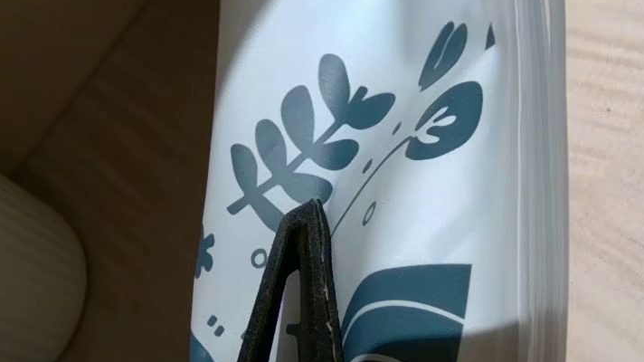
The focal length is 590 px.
**depth of the point at (x=588, y=325)
(Unit: centimetres) Leave out the unit.**
18.8

**What's the depth of the point at (x=262, y=211) in this frame (centimetres)? Leave out the unit.**
15.7

**Looking at this photo, would you say the point at (x=593, y=293) is nearer to the camera than the point at (x=69, y=200)?**
yes

**Work out which of the point at (x=241, y=158) and the point at (x=602, y=14) is closer to the camera.**
point at (x=241, y=158)

**distance from camera to the point at (x=354, y=93) (centimetres)? Leave out the unit.**
14.9

